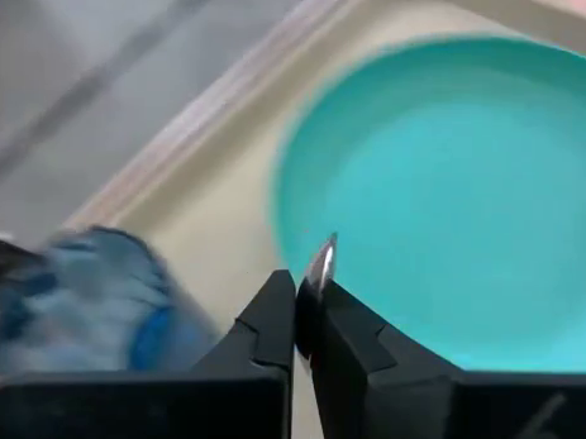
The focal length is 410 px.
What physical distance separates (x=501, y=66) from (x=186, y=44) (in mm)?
1662

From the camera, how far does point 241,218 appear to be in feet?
1.043

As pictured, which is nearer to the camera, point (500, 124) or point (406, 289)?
point (406, 289)

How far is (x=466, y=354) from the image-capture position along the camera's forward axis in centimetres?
23.9

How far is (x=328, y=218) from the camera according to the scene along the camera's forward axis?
292mm

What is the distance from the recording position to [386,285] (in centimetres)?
26.3

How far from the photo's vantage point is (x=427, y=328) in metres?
0.247

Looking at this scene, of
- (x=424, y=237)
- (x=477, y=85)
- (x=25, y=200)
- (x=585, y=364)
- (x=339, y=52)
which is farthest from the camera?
(x=25, y=200)

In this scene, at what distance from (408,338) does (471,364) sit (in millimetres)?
196

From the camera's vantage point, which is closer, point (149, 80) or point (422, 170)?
point (422, 170)

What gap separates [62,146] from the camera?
160.4cm

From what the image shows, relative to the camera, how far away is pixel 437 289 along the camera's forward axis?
26.0cm

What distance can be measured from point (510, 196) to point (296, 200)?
0.477 feet

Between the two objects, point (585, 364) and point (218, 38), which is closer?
point (585, 364)

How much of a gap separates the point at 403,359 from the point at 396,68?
0.978 ft

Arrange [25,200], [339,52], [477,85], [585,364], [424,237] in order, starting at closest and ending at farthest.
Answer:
1. [585,364]
2. [424,237]
3. [477,85]
4. [339,52]
5. [25,200]

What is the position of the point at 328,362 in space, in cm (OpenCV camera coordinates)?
(0.7, 2.7, 7.7)

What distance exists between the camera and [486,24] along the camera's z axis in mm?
362

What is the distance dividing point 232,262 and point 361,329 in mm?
238

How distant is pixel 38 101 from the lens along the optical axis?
1.742 m

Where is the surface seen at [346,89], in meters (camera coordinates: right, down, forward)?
(0.040, -0.099, 0.313)

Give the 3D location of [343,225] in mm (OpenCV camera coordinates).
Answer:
(35, 4, 287)

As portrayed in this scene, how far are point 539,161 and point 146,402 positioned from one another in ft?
1.053
